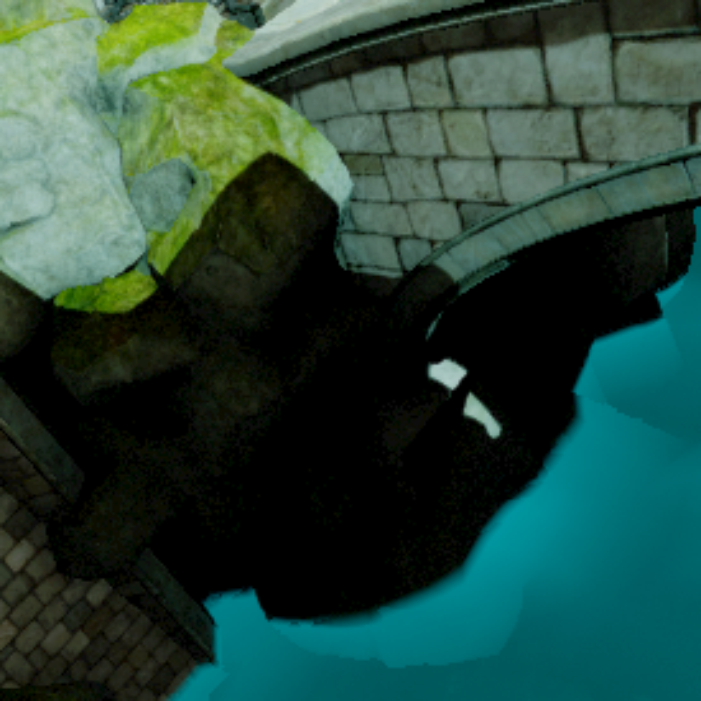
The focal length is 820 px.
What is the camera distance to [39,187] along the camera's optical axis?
8811mm

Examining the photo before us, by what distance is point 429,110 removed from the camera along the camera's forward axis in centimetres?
793

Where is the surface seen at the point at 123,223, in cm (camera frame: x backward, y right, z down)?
(-894, -253, -137)

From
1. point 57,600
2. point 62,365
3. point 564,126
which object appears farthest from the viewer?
point 57,600

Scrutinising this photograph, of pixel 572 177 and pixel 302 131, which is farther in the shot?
pixel 302 131

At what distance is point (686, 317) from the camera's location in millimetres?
17872

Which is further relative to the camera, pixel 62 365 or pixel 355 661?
pixel 355 661

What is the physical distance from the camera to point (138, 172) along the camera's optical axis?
8781 millimetres

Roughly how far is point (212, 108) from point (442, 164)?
246 cm

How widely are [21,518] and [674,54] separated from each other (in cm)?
871

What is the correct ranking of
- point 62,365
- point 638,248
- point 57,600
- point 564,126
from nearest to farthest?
1. point 564,126
2. point 62,365
3. point 57,600
4. point 638,248

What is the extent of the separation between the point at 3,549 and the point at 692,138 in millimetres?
8801

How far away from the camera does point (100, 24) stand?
9079 millimetres

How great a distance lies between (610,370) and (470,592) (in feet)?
20.0

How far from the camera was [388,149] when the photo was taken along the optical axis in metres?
8.53

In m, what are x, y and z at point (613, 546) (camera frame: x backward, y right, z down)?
(-14.01, 4.38, 3.37)

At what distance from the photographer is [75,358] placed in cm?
876

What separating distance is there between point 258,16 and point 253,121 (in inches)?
102

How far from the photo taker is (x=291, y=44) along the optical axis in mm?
8158

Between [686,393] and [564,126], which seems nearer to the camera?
[564,126]

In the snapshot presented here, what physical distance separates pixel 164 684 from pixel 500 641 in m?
5.39

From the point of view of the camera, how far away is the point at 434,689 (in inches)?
535

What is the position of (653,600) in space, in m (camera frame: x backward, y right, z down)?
(-13.52, 4.90, 4.14)
